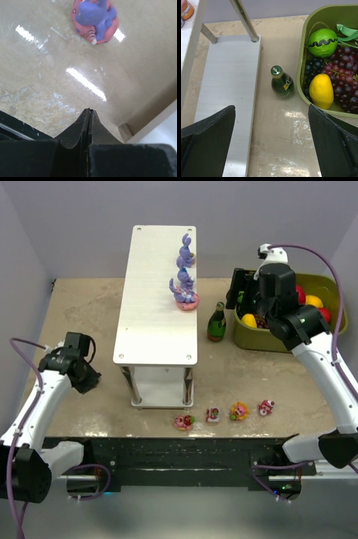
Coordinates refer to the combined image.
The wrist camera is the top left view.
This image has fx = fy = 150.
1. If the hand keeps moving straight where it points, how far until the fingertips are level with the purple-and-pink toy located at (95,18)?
It's 8.5 cm.
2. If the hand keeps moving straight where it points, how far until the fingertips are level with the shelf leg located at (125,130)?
It's 4.4 cm.
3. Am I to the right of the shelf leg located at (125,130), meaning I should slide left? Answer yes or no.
no
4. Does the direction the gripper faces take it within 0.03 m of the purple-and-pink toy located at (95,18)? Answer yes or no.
no
